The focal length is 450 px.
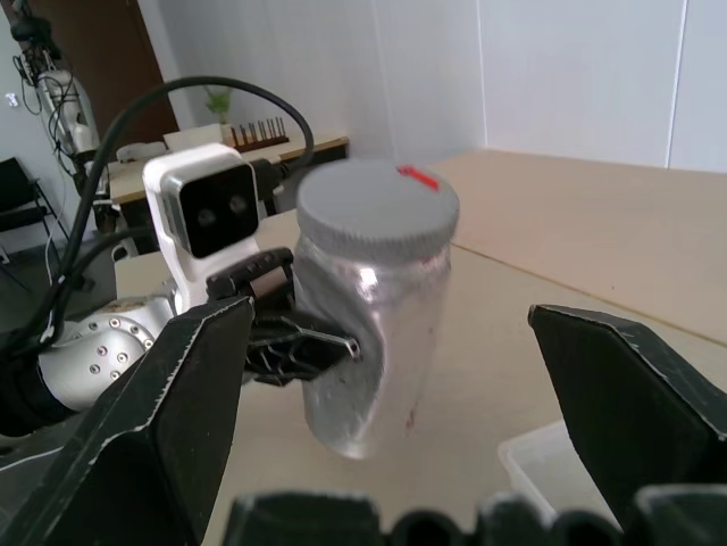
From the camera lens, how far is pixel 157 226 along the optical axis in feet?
0.659

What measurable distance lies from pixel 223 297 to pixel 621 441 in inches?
6.47

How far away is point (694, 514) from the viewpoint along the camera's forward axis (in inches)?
1.93

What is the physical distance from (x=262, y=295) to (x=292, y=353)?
36 millimetres

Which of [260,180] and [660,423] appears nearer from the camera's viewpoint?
[660,423]

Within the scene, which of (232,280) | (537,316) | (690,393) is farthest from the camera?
(232,280)

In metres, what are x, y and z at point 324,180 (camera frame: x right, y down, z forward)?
(-0.014, -0.036, 0.181)

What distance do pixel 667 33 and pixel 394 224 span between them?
0.733 m

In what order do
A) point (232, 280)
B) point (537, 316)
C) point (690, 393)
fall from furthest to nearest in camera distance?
1. point (232, 280)
2. point (537, 316)
3. point (690, 393)

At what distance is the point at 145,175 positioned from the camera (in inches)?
7.70

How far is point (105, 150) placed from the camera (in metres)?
0.213

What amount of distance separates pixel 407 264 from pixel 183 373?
9.5 centimetres

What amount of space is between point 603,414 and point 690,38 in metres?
0.769

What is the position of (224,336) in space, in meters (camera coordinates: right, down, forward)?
(-0.025, 0.012, 0.083)

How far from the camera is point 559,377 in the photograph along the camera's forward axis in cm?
9.2

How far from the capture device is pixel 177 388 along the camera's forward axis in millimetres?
64

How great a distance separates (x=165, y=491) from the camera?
0.200ft

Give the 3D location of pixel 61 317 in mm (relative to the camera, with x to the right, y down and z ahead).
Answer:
(-162, 26, 240)

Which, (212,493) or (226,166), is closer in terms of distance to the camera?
(212,493)

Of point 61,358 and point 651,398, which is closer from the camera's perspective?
point 651,398

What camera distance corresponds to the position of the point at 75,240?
8.36 inches

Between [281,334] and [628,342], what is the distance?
12.9cm

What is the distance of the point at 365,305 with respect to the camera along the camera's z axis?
157mm
